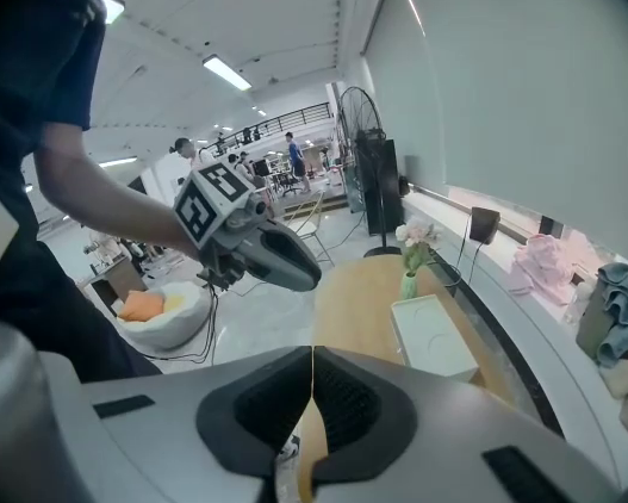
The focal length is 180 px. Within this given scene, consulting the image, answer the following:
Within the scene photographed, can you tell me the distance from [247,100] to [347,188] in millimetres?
2902

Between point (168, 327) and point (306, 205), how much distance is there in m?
3.33

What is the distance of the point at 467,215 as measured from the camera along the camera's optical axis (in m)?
1.14

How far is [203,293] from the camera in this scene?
1629 millimetres

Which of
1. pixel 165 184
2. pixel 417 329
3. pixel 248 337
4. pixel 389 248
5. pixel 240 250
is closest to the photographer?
pixel 240 250

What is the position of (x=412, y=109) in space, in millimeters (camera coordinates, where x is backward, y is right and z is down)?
(-1370, 959, -1401)

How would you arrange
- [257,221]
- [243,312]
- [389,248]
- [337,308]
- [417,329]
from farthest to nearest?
[389,248]
[243,312]
[337,308]
[417,329]
[257,221]

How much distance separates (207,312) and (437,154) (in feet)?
8.17

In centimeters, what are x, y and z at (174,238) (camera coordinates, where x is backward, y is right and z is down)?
(-21.3, -19.2, -1.8)

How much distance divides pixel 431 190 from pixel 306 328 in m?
1.70

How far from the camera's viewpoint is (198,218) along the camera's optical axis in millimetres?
179

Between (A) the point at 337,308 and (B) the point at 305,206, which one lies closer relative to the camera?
(A) the point at 337,308

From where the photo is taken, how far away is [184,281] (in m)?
1.78

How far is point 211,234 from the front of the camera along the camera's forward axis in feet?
0.60

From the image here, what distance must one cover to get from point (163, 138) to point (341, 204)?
4365 mm

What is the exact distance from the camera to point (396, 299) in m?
0.61

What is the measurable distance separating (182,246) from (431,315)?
573 millimetres

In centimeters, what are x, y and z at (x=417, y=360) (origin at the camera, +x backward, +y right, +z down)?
(-33.3, 23.4, 24.5)

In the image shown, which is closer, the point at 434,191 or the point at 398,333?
the point at 398,333

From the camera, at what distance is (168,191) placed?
3.85 m

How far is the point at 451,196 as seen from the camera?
4.315ft

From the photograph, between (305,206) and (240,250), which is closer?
(240,250)

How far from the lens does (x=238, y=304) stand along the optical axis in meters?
1.59
